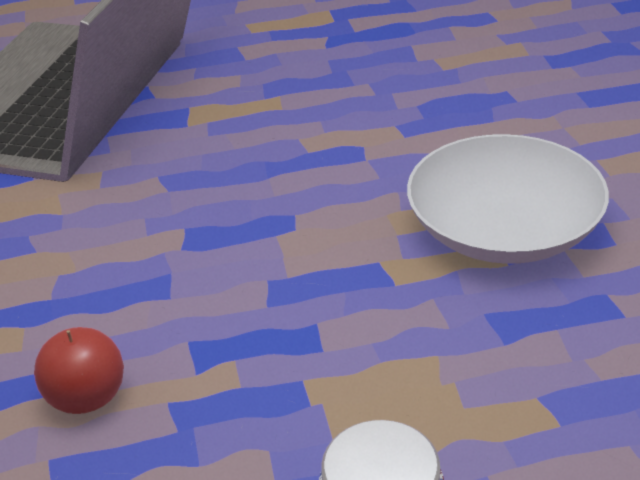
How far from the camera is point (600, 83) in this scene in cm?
113.5

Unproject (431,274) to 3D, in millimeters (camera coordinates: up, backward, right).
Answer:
(-30, -902, 97)

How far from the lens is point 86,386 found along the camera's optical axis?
2.498 ft

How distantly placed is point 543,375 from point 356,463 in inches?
9.97

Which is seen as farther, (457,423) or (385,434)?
(457,423)

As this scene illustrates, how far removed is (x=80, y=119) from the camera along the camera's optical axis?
39.44 inches

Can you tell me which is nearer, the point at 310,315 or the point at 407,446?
the point at 407,446

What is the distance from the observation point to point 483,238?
36.61 inches

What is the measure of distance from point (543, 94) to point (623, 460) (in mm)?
502

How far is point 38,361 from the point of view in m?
0.774

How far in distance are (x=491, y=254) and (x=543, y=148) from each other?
166mm

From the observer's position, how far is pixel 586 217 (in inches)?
36.08

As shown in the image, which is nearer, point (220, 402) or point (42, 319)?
point (220, 402)

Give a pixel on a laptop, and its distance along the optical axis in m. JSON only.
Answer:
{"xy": [99, 88], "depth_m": 1.020}

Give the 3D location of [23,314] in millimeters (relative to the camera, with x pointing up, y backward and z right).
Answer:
(-64, -892, -255)

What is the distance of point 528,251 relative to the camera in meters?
0.850

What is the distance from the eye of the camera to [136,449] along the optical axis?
2.516ft

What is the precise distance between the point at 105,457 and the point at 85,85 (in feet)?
1.236
